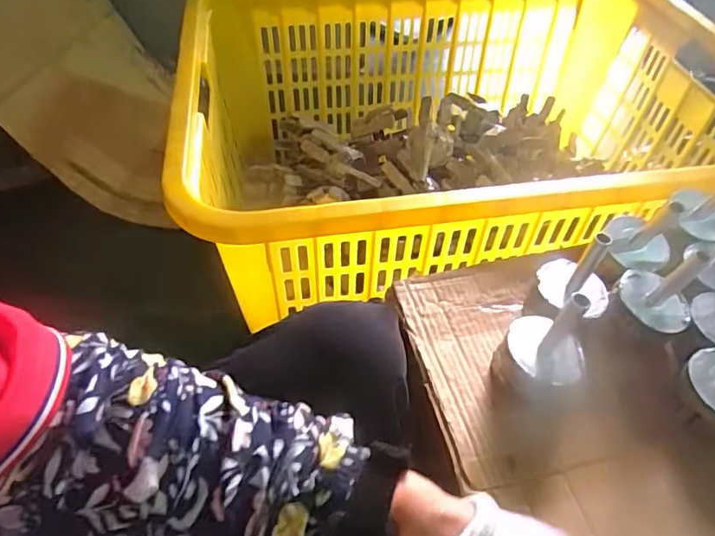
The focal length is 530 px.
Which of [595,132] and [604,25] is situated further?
[595,132]

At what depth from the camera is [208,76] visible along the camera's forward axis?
2.420 feet

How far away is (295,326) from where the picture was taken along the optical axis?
1.357 feet

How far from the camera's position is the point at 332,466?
27.2cm

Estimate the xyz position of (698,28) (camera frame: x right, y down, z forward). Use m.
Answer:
(0.549, -0.386, 0.803)

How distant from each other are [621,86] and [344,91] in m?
0.55

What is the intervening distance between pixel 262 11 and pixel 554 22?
1.839 feet

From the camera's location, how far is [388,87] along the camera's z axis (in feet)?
3.42

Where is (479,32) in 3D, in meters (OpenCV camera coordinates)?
(0.237, -0.457, 0.972)

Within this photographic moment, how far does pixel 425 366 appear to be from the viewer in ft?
1.44

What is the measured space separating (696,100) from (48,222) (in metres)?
1.16

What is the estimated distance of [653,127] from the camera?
2.999ft

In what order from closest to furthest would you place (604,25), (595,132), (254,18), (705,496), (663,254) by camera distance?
(705,496) < (663,254) < (254,18) < (604,25) < (595,132)

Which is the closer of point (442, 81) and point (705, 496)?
point (705, 496)

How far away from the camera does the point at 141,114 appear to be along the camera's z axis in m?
1.09

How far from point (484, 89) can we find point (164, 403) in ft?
3.21

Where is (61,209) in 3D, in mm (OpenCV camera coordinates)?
(-556, -113, 992)

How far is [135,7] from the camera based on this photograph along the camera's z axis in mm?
1120

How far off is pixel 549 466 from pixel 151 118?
102.4 centimetres

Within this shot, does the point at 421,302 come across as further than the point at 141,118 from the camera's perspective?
No

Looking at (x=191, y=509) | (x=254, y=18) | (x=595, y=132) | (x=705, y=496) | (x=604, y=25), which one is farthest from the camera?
(x=595, y=132)

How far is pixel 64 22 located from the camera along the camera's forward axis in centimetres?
94.8

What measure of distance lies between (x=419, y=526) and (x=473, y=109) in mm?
864
